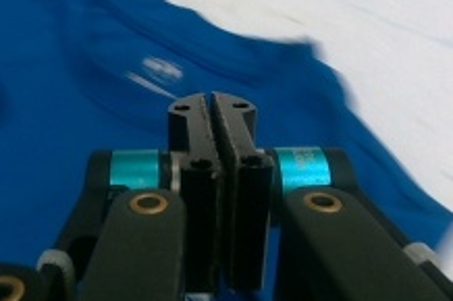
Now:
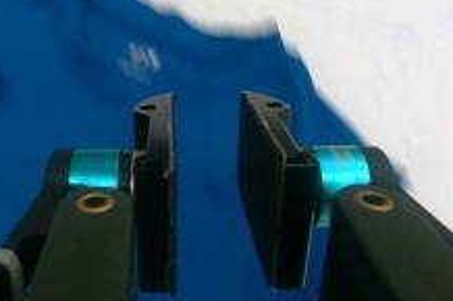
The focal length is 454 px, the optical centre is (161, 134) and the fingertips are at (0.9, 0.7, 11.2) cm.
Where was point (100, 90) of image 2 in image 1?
[114, 106]
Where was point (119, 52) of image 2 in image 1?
[132, 59]
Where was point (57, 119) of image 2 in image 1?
[66, 141]
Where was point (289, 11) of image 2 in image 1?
[321, 14]
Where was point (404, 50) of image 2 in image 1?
[448, 63]
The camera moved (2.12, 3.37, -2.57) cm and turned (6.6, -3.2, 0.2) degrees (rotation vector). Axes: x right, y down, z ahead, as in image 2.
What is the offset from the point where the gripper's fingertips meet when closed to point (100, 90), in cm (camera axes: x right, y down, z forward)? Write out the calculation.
Match in image 1: (114, 106)
Lens distortion: small
Without the rotation = (114, 106) rotated by (-6.6, 3.2, -0.2) degrees = (140, 158)
Disparity in y = 158 - 90 = 68 px
Pixels from centre = 158 - 134 = 24 px
Depth = (focal length * move down - pixels from centre * move ahead) / disparity = (454 * 3.37 - 24 * (-2.57)) / 68 = (1529.98 - (-61.68)) / 68 = 1591.66 / 68 = 23.4 cm
Right of the camera = (x - centre x) * depth / focal length = (100 - 161) * 23.4 / 454 = -3.1 cm
Down from the camera = (y - centre y) * depth / focal length = (90 - 134) * 23.4 / 454 = -2.3 cm
Offset = (right, down, depth) - fingertips = (-3.1, -2.3, 23.4) - (0.9, 0.7, 11.2) = (-4.0, -3.0, 12.2) cm
Between the fingers? no
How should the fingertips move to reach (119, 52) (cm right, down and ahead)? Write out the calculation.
Match in image 1: (132, 59)
Lens distortion: small
Without the rotation = (132, 59) rotated by (-6.6, 3.2, -0.2) degrees = (157, 112)
Disparity in y = 112 - 52 = 60 px
Pixels from centre = 112 - 134 = -22 px
Depth = (focal length * move down - pixels from centre * move ahead) / disparity = (454 * 3.37 - (-22) * (-2.57)) / 60 = (1529.98 - 56.54) / 60 = 1473.44 / 60 = 24.6 cm
Right of the camera = (x - centre x) * depth / focal length = (119 - 161) * 24.6 / 454 = -2.3 cm
Down from the camera = (y - centre y) * depth / focal length = (52 - 134) * 24.6 / 454 = -4.4 cm
Offset = (right, down, depth) - fingertips = (-2.3, -4.4, 24.6) - (0.9, 0.7, 11.2) = (-3.2, -5.1, 13.4) cm
Between the fingers? no
